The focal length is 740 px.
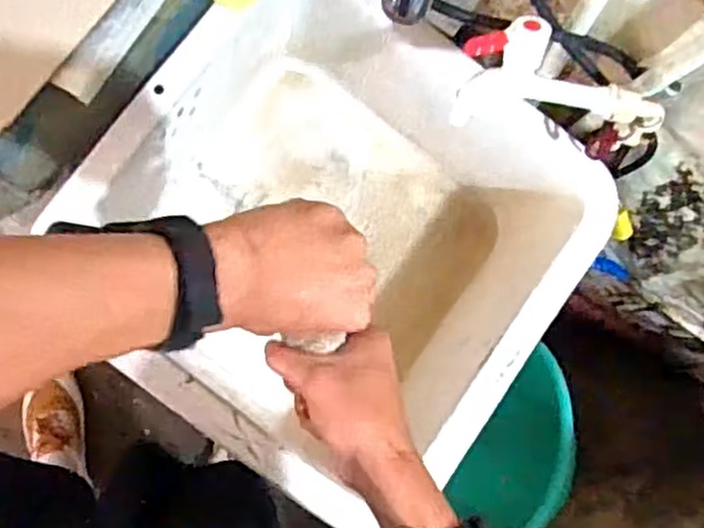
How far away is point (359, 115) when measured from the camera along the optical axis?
884 mm

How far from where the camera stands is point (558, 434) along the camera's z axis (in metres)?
0.938

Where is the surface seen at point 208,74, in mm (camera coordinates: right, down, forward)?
(-143, -189, 730)

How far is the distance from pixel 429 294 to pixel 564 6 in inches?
14.82

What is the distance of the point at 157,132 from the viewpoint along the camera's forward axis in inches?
27.61

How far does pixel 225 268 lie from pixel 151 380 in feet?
1.068

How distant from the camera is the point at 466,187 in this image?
2.939ft

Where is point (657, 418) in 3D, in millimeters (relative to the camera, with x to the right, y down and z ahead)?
(492, 248, 1220)

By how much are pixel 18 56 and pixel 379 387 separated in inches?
16.97

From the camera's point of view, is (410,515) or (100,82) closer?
(410,515)

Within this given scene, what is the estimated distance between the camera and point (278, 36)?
0.814 meters

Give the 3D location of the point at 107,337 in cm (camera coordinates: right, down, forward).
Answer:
(-10.1, 3.0, 29.9)

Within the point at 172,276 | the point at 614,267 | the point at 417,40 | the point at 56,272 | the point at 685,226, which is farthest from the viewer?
the point at 614,267

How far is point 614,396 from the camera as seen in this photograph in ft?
4.086

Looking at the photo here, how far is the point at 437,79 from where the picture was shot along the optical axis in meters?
0.806

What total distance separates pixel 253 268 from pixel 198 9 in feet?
1.349

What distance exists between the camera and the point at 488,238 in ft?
2.962

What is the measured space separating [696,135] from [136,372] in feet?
1.860

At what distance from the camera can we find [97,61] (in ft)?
2.123

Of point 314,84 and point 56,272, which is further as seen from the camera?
point 314,84

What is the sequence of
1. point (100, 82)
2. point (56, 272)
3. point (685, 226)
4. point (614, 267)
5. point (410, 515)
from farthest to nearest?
point (614, 267), point (685, 226), point (100, 82), point (410, 515), point (56, 272)

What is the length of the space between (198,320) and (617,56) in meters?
0.482

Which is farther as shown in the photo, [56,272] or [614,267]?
[614,267]
